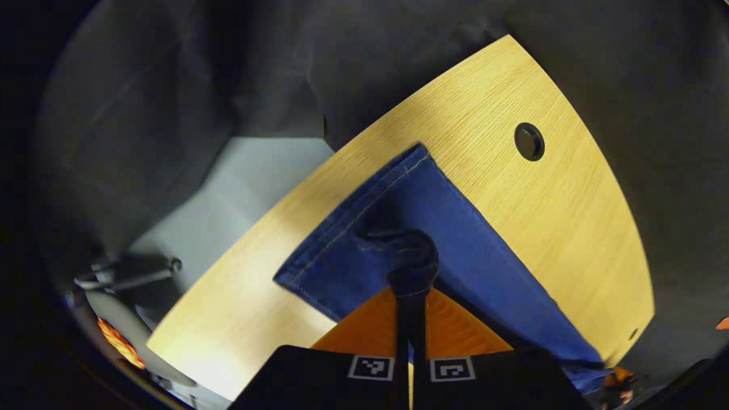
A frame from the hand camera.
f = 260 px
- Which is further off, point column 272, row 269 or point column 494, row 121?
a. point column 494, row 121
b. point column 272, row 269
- a. point column 494, row 121
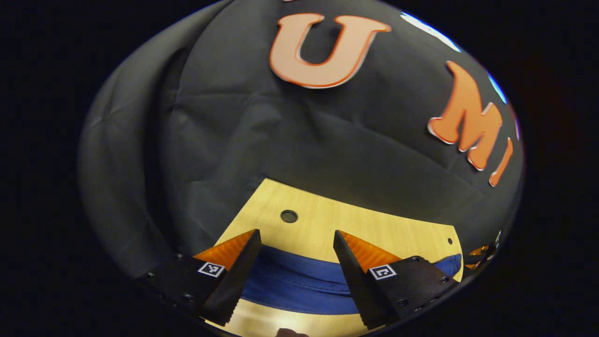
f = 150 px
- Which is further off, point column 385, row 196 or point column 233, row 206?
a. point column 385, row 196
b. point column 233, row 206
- b. point column 233, row 206
